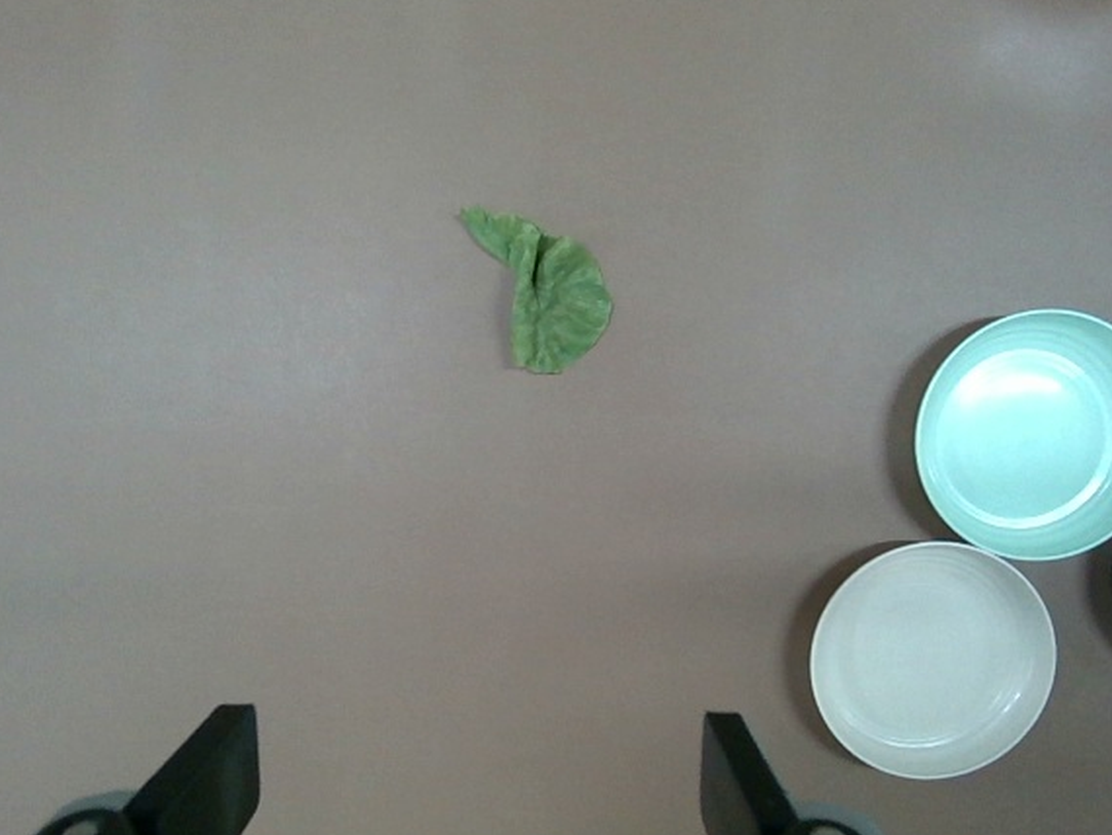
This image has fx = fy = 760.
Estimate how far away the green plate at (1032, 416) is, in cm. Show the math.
True span ≈ 19.6 cm
Edge pixels: (1031, 313), (1031, 558)
Span in the image = 558 − 313 = 245 px
Distance from the camera = focal length × true span ÷ span in the image = 760 × 19.6 ÷ 245 = 60.8 cm
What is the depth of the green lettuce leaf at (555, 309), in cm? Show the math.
True span ≈ 11.8 cm
Edge pixels: (521, 219), (574, 360)
Span in the image = √((574 − 521)² + (360 − 219)²) = 151 px
Distance from the camera = focal length × true span ÷ span in the image = 760 × 11.8 ÷ 151 = 59.4 cm
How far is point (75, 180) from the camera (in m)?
0.60
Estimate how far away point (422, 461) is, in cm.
62.3
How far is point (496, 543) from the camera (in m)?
0.63
